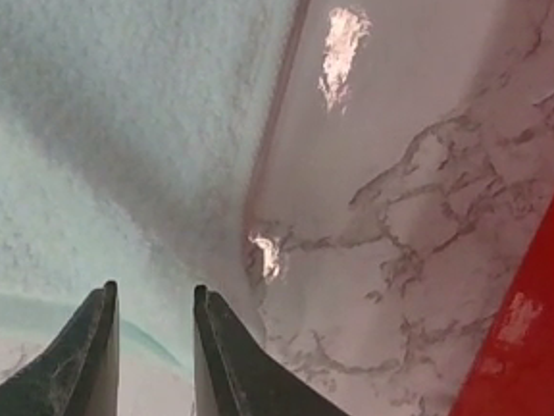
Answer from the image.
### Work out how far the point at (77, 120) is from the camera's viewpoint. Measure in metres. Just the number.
0.178

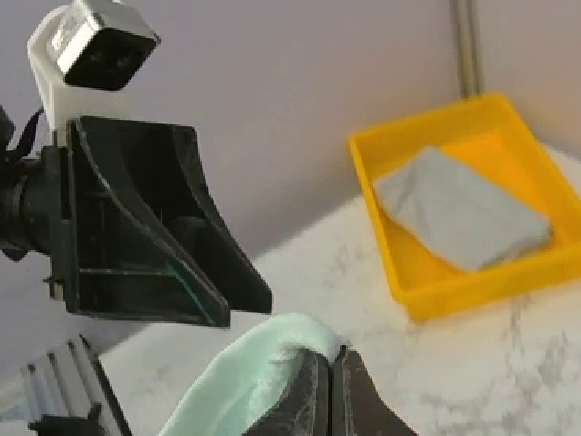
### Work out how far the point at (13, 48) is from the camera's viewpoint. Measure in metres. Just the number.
0.705

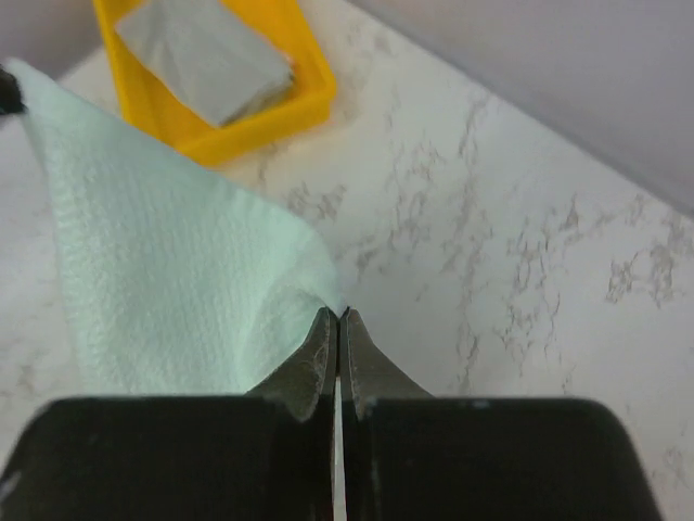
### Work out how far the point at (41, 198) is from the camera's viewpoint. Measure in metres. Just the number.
0.540

